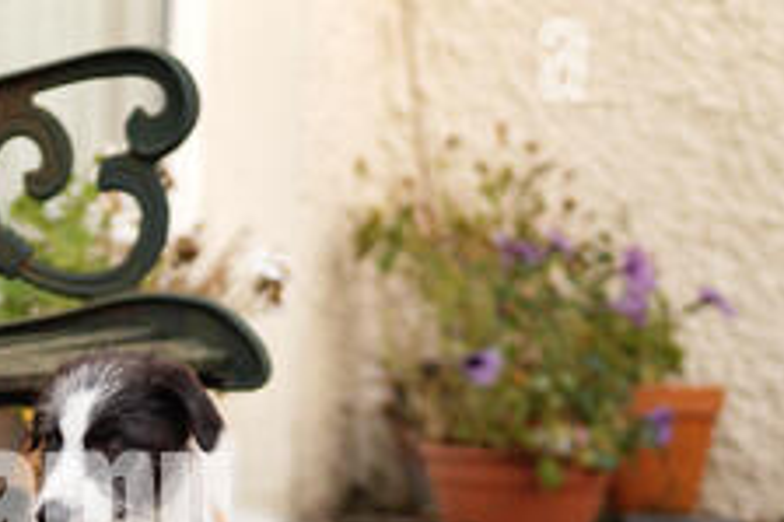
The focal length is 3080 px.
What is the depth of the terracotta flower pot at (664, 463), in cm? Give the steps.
Opposite edges: (682, 382), (650, 513)
Actual span ~ 31.6 cm
Apparent span = sqrt((682 - 650)**2 + (513 - 382)**2) = 135 px
Depth = focal length * actual span / apparent span = 3080 * 31.6 / 135 = 720.9 cm
